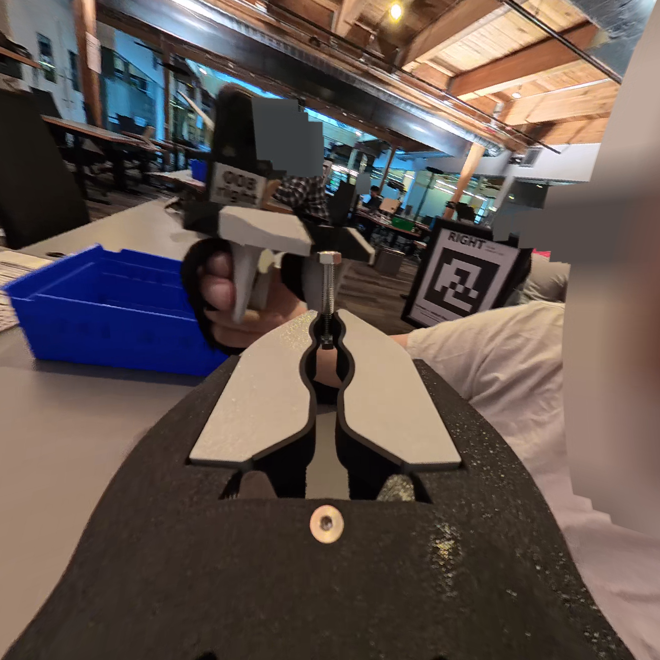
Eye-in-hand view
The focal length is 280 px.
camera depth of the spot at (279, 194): 1.93 m
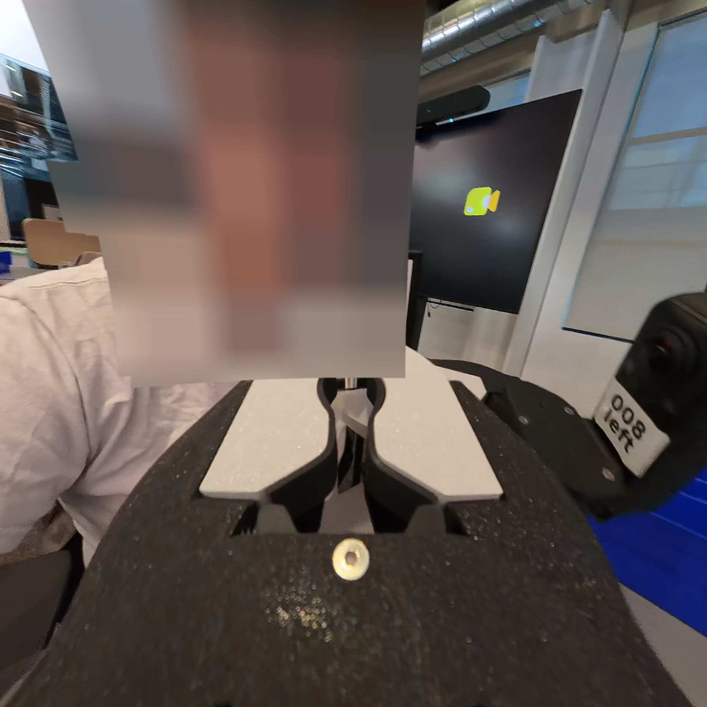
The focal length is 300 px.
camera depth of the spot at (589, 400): 2.36 m
